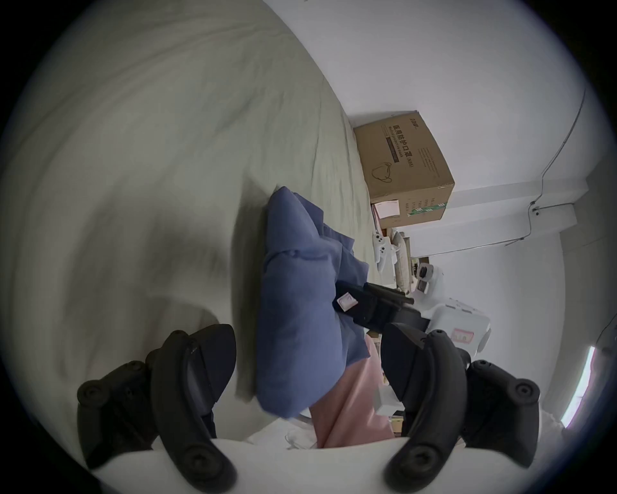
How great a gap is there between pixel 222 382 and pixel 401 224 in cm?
141.8

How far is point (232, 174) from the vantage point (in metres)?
0.131

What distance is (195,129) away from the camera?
9.9 cm

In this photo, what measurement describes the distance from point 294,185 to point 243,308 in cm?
15.5

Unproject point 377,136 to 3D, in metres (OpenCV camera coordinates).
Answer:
(0.443, -0.717, 0.984)

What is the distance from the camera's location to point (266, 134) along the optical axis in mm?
178

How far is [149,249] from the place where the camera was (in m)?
0.071

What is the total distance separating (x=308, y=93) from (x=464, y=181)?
2183 mm

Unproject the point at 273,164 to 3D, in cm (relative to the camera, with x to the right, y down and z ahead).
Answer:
(-3.8, -9.0, 18.3)

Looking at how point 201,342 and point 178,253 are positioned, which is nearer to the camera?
point 201,342

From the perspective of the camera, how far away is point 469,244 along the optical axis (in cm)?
223.1

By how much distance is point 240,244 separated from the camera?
0.428 feet

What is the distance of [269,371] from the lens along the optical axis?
0.359 ft

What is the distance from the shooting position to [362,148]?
101.9cm

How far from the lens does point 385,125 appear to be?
96.7 centimetres

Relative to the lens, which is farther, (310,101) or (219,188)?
(310,101)

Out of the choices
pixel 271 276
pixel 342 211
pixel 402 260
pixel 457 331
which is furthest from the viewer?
pixel 402 260

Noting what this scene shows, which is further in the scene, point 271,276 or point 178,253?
point 271,276

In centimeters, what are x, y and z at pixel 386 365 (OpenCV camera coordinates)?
(4.6, 7.0, 8.8)

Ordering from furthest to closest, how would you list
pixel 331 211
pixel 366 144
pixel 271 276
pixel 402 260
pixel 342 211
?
pixel 402 260 > pixel 366 144 > pixel 342 211 > pixel 331 211 > pixel 271 276

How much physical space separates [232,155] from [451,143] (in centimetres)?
175.8

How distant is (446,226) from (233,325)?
3.228 meters

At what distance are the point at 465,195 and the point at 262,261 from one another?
8.312 ft
